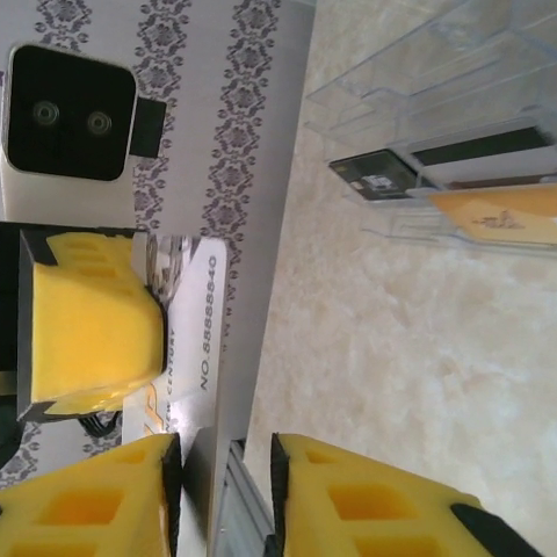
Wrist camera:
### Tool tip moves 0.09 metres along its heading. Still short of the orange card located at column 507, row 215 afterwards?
yep

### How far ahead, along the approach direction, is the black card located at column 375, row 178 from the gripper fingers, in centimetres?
The approach depth from the fingertips to the black card located at column 375, row 178 is about 26.3 centimetres.

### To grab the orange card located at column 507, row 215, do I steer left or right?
Relative to my fingers, the orange card located at column 507, row 215 is on my right.

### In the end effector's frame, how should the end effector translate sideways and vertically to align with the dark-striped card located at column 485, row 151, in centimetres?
The sideways and vertical offset from the gripper's axis to the dark-striped card located at column 485, row 151 is 13.0 centimetres right and 3.4 centimetres up.

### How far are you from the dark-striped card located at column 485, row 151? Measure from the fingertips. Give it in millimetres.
The dark-striped card located at column 485, row 151 sits 210 millimetres from the gripper's fingertips.

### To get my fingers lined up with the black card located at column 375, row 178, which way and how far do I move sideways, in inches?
The side offset from the fingertips to the black card located at column 375, row 178 works out to 4.4 inches right.

